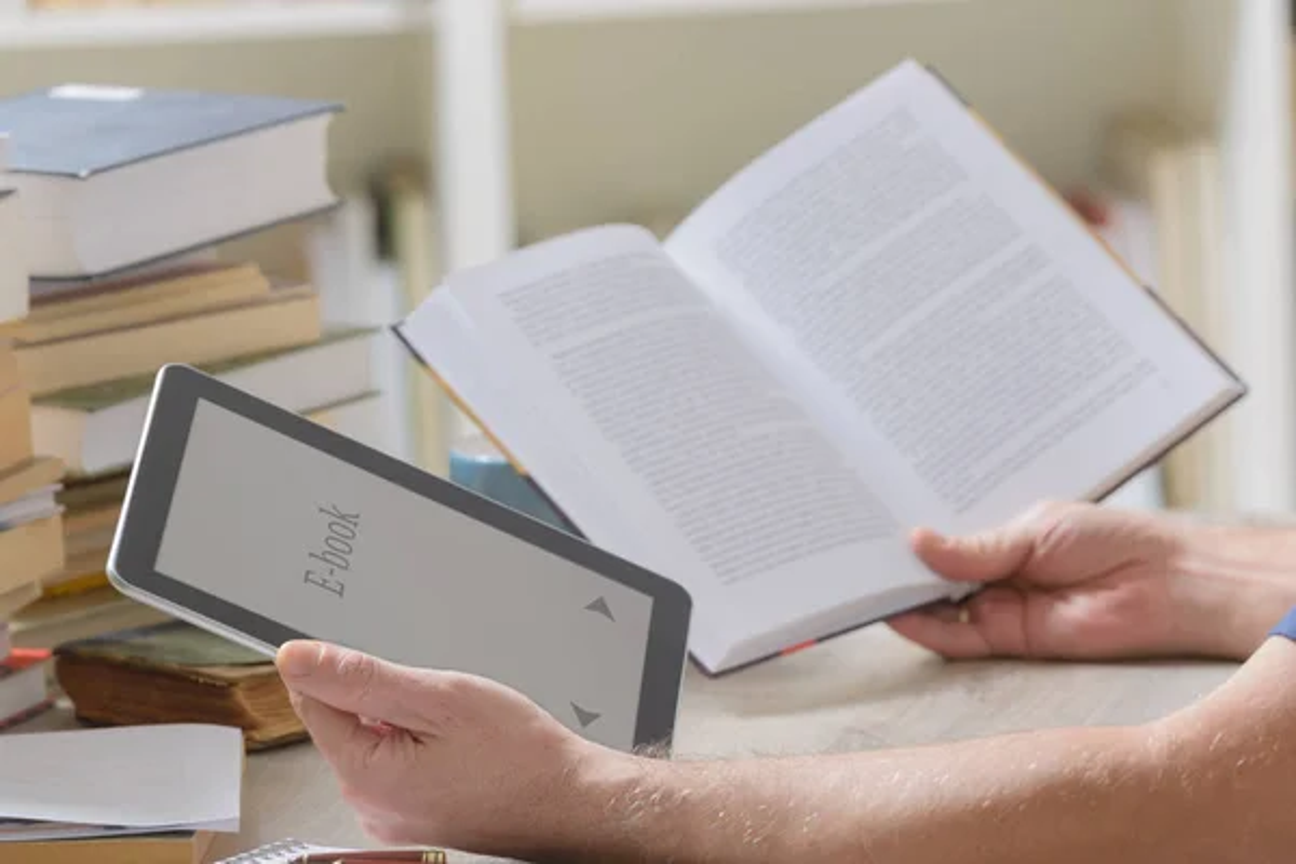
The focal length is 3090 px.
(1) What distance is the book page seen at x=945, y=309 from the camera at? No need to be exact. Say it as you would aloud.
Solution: four feet
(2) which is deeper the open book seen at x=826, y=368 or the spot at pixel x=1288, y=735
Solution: the open book seen at x=826, y=368
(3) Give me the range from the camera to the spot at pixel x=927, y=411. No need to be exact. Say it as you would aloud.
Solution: four feet
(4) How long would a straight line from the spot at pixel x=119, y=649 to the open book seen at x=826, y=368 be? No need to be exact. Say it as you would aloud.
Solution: one foot
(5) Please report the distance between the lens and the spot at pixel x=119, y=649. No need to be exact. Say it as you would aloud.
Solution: four feet
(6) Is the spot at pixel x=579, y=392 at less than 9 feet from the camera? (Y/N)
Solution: Y
